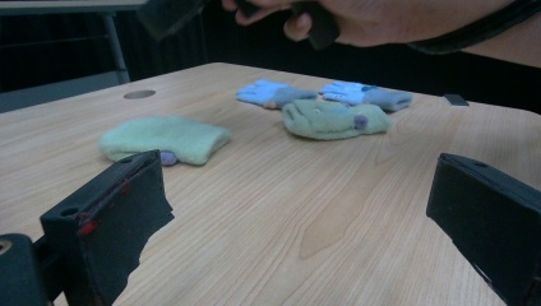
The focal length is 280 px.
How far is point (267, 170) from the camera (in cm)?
24.9
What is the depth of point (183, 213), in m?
0.201
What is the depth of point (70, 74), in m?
1.635
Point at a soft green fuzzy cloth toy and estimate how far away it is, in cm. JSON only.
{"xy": [318, 120], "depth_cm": 28.7}
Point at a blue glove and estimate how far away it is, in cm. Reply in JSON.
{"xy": [267, 93], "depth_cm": 41.1}
